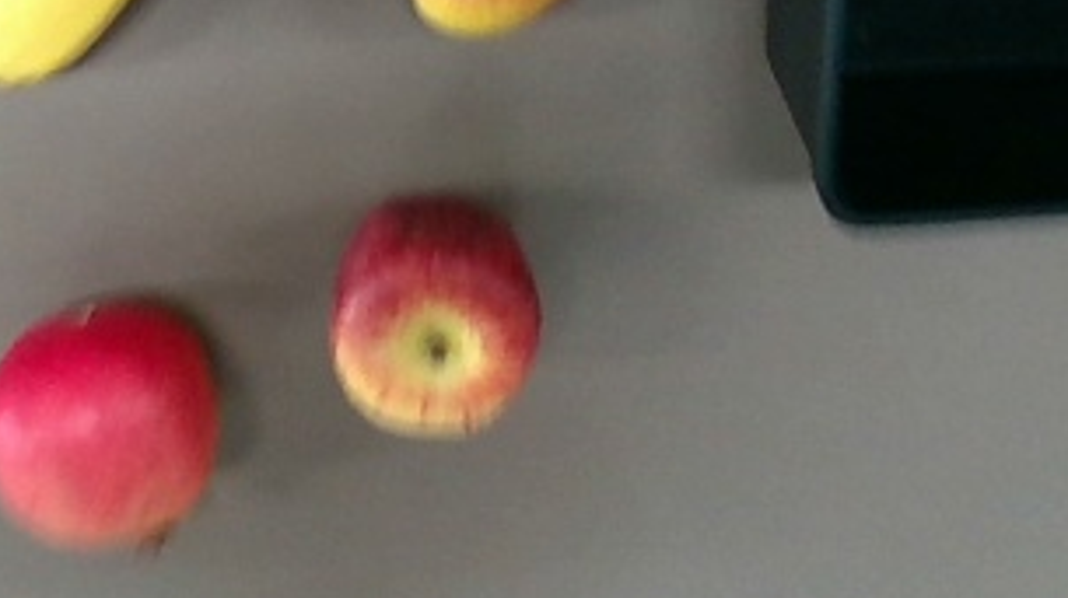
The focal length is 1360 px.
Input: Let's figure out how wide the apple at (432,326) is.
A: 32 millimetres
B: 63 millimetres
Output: B
